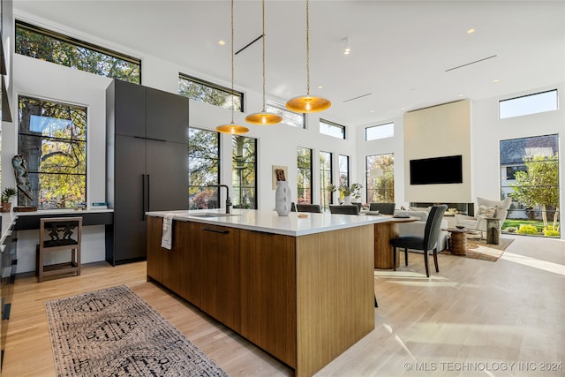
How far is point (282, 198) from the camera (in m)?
2.260
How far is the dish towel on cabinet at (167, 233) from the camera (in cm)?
272.5
